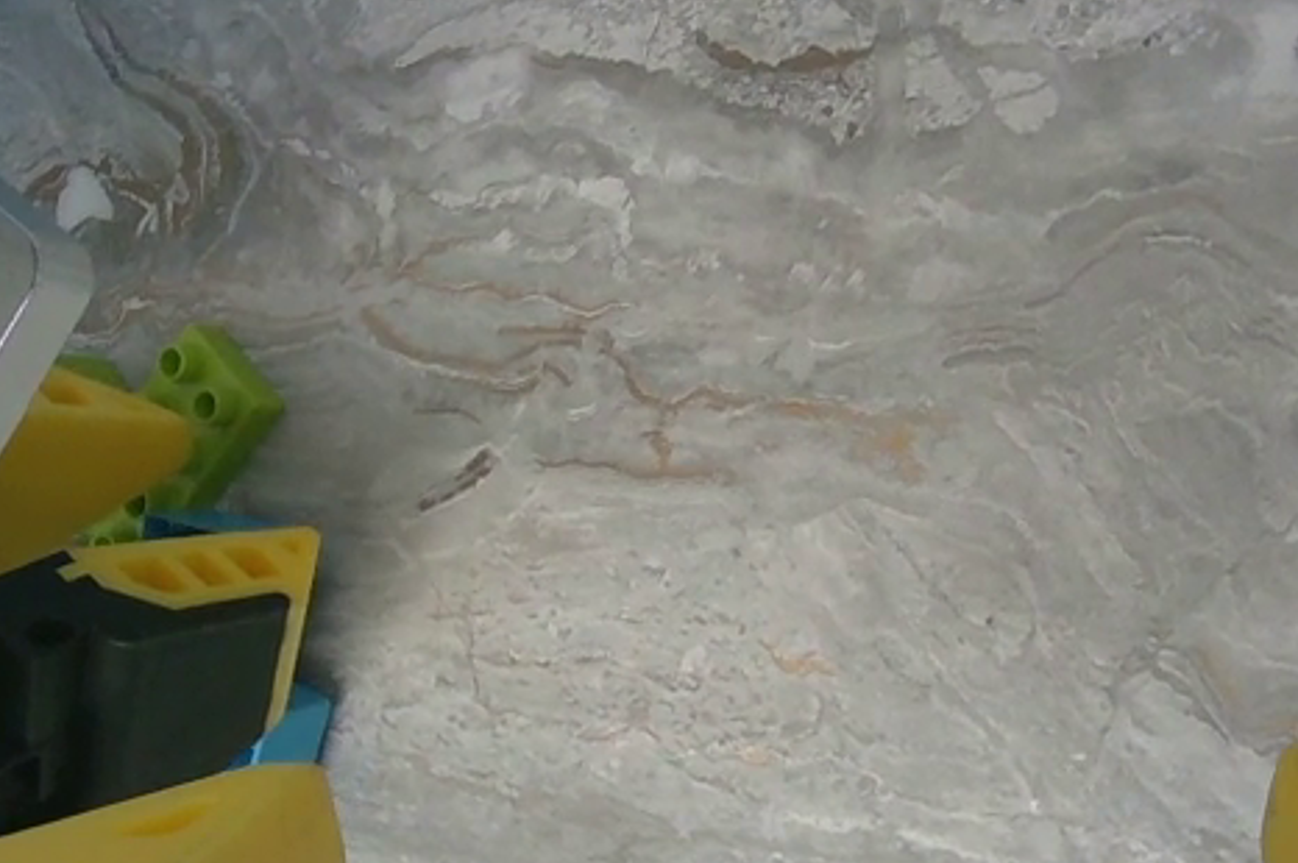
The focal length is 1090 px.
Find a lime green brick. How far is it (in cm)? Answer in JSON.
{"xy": [207, 379], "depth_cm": 26.3}
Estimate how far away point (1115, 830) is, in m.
0.196
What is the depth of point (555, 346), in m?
0.243
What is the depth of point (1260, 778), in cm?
18.8
